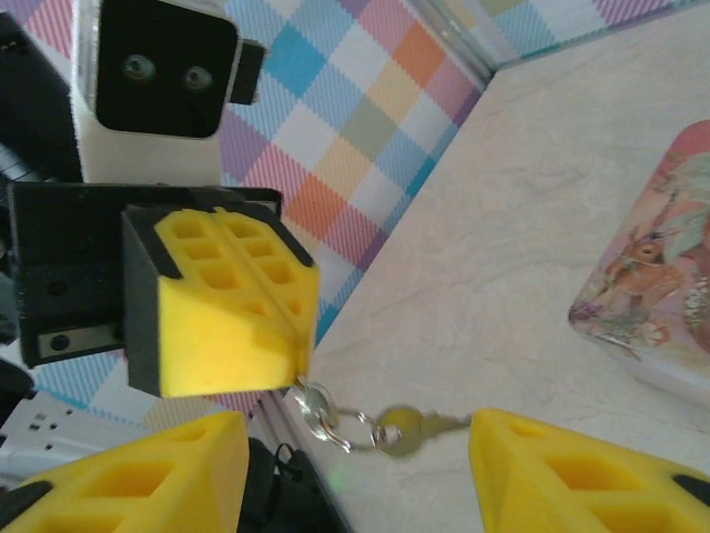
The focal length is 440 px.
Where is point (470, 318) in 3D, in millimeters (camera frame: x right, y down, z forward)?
(141, 58, 506)

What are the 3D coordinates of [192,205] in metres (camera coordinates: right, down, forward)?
(-0.056, -0.022, 0.154)

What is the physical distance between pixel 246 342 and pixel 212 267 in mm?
26

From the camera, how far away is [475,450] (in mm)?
88

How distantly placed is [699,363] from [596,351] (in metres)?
0.14

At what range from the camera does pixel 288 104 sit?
2.446ft

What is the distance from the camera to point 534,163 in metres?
0.57

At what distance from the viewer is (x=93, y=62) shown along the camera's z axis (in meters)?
0.13

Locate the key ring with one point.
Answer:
(318, 409)

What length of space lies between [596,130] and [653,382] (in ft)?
1.08

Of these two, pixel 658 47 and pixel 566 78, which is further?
pixel 566 78

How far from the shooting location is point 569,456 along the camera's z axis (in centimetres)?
7.1

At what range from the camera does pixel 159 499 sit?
0.200ft

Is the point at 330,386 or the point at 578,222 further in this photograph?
the point at 330,386

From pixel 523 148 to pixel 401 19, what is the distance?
378 mm

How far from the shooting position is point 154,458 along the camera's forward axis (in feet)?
0.24

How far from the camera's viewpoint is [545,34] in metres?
0.72

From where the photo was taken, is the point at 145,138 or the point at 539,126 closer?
the point at 145,138
